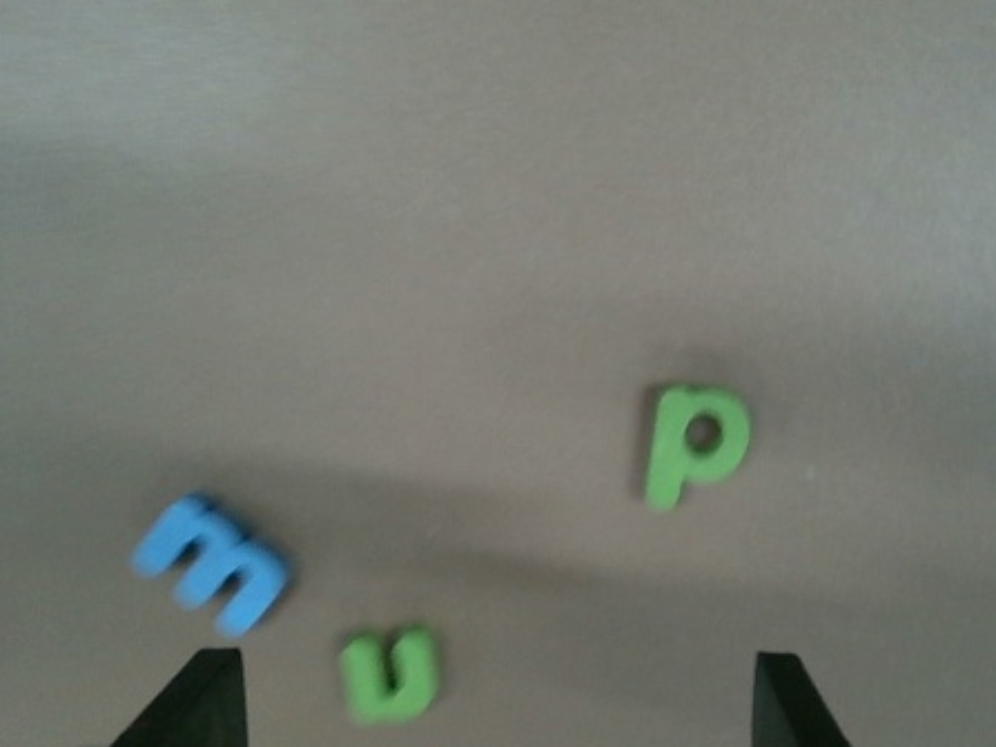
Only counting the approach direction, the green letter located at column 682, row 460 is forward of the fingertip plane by 6.3 centimeters.
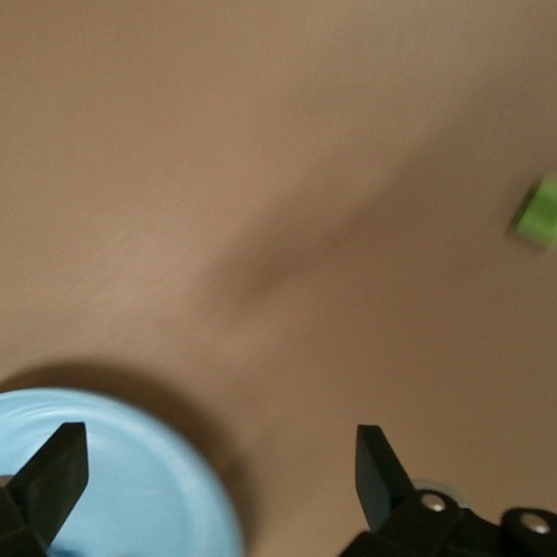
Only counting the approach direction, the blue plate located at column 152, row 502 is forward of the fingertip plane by 10.2 centimeters.
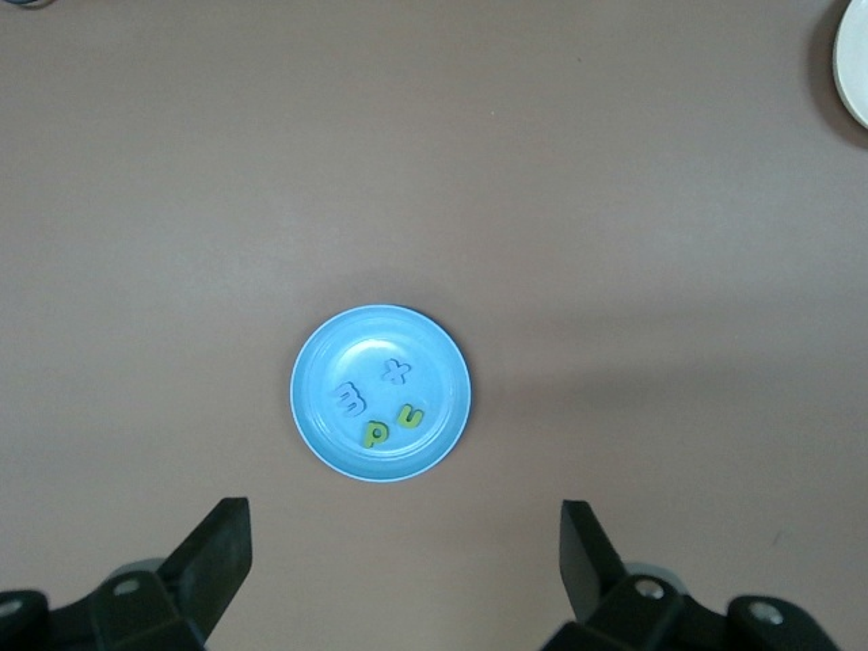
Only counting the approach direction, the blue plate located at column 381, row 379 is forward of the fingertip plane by 43.3 centimeters.
